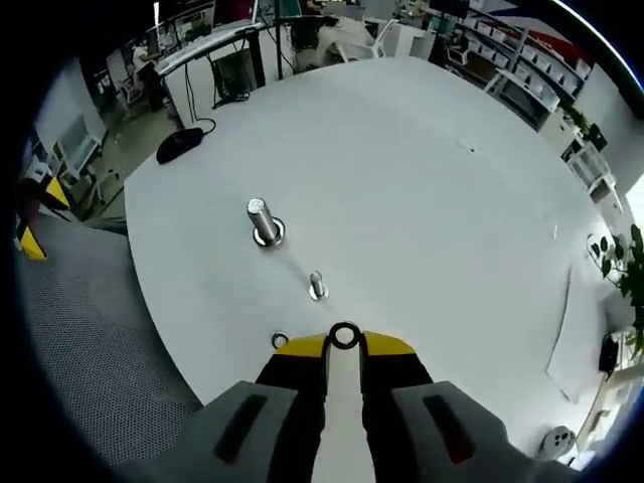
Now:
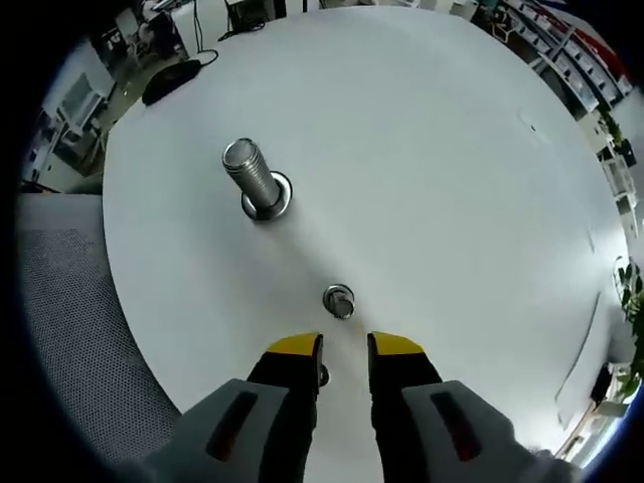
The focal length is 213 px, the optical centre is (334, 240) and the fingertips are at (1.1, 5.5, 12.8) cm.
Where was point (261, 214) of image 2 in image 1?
[267, 243]
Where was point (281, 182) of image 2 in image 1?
[277, 224]
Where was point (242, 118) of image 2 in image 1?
[243, 177]
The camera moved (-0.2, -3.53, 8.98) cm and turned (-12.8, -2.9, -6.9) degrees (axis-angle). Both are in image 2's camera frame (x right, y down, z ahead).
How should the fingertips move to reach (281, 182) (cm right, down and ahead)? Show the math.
In image 1: (277, 224)
Lens distortion: too large to triangulate
Depth ≈ 15.0 cm
Right of the camera ≈ -3.9 cm
Down from the camera ≈ -4.3 cm
From the fingertips = (right, down, depth) - fingertips = (-3.9, -4.3, 15.0) - (1.1, 5.5, 12.8) = (-5.0, -9.8, 2.2) cm
Would closing now pinch that exact spot? no
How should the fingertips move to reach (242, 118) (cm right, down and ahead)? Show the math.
In image 1: (243, 177)
Lens distortion: too large to triangulate
Depth ≈ 17.7 cm
Right of the camera ≈ -9.5 cm
Down from the camera ≈ -12.6 cm
From the fingertips = (right, down, depth) - fingertips = (-9.5, -12.6, 17.7) - (1.1, 5.5, 12.8) = (-10.6, -18.1, 4.9) cm
Would closing now pinch that exact spot? no
